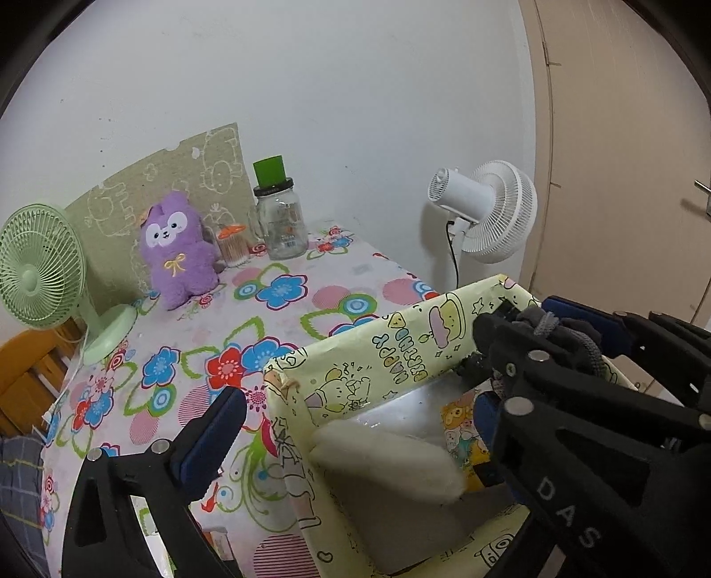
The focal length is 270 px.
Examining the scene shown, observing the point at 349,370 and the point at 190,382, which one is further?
the point at 190,382

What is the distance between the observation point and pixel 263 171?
0.395m

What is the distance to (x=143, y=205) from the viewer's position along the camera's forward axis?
0.402 meters

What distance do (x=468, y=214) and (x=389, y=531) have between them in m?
0.658

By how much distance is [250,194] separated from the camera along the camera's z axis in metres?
0.516

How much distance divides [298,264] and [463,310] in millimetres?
335

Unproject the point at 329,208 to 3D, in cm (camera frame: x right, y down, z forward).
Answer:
(-6.8, -24.5, 62.2)

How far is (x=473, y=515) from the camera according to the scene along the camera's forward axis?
13.9 centimetres

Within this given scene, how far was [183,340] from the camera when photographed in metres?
0.343

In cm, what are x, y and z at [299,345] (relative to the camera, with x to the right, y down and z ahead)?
(-6.7, 3.9, 30.8)

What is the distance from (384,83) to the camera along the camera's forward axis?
19.34 inches

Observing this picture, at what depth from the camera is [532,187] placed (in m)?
0.515

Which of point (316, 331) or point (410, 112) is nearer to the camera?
point (316, 331)

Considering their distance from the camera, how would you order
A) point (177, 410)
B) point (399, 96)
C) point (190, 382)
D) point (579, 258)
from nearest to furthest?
point (177, 410) < point (190, 382) < point (399, 96) < point (579, 258)

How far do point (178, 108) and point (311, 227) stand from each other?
0.416 meters

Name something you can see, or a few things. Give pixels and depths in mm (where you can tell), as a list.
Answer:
- purple plush (179, 250): 394 mm
- wooden chair (22, 378)
- grey drawstring pouch (549, 329): 96 mm
- green desk fan (40, 271)
- white standing fan (489, 211): 591 mm
- small cotton-swab tub (233, 245): 478 mm

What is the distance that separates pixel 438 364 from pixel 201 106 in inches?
23.68

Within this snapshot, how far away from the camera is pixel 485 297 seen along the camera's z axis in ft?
0.653
